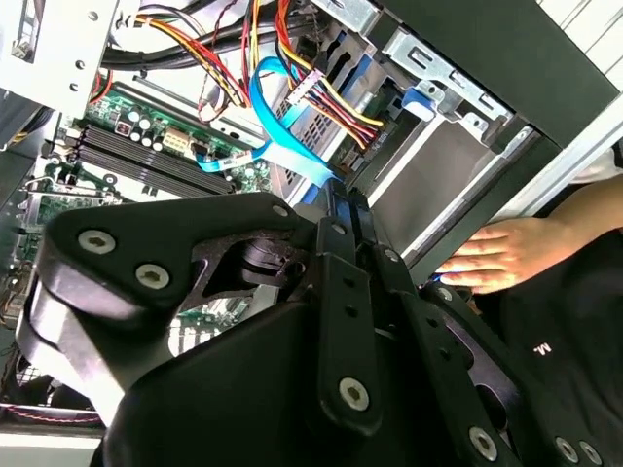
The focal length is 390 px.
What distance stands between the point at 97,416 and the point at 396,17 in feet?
1.246

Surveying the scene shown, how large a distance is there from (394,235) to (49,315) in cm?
25.6

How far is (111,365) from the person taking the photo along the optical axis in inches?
2.57

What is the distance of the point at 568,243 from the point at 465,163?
1.046ft

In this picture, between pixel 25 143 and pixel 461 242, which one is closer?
pixel 461 242

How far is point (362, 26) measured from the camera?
0.157m

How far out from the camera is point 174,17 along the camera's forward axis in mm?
269

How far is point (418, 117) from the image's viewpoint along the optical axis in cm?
20.6

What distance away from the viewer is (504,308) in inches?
27.67

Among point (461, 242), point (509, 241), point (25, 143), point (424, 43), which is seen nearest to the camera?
point (424, 43)

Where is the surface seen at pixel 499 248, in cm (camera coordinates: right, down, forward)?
(23.2, 2.1, 46.9)

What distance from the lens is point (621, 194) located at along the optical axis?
0.473m

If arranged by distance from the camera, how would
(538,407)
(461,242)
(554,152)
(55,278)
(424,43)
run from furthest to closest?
1. (461,242)
2. (554,152)
3. (424,43)
4. (538,407)
5. (55,278)

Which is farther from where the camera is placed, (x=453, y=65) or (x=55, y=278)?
(x=453, y=65)

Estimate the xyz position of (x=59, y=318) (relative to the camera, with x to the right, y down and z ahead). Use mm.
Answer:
(-46, 16, 70)

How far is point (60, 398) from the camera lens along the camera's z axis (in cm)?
33.6

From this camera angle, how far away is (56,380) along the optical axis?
1.118 feet

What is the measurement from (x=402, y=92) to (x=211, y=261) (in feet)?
0.481

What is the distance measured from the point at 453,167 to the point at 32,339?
25.2cm

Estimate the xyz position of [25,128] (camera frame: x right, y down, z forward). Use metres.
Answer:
(-0.215, -0.078, 0.288)

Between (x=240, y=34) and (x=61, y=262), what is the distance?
217 millimetres

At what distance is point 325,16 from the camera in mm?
260

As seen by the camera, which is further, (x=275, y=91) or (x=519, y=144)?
(x=275, y=91)
